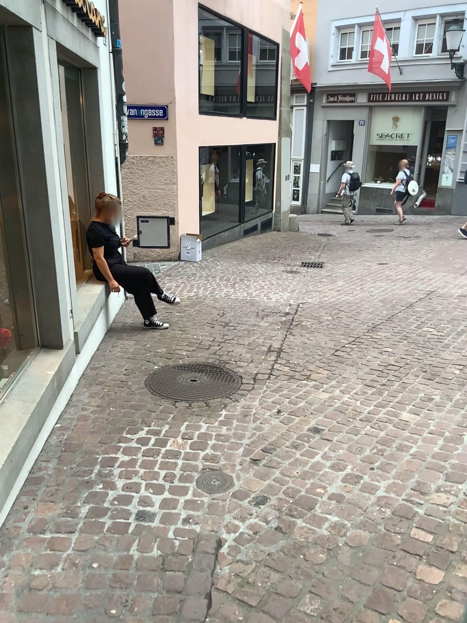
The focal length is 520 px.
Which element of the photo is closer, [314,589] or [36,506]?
[314,589]

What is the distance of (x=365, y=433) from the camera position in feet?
10.0

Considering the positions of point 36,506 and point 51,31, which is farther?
point 51,31

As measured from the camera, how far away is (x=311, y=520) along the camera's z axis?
2320 mm

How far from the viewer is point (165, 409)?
3.47 metres

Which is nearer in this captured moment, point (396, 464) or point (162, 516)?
point (162, 516)

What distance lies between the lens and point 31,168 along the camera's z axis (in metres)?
3.09

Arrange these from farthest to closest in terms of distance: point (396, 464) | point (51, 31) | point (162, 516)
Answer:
point (51, 31) → point (396, 464) → point (162, 516)

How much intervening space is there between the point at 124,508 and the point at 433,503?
1422 mm

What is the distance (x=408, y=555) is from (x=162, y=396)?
79.9 inches

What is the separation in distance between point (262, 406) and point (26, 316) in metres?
1.68

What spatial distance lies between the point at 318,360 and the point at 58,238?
7.44 ft

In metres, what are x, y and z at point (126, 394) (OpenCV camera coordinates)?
(-0.76, 0.64, 3.68)

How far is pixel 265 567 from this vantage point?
6.80ft

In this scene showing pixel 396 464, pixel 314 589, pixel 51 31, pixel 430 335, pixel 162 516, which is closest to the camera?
pixel 314 589

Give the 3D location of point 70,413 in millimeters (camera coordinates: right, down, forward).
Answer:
(-1049, 706, 3348)

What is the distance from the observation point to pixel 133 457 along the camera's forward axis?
2.86m

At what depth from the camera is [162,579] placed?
79.6 inches

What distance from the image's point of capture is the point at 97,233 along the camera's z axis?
4.85m

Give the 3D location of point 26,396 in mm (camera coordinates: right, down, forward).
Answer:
(-1119, 500, 2811)

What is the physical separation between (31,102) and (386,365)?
311 cm

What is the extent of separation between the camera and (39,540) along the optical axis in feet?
7.19

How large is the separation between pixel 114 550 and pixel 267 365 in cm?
229
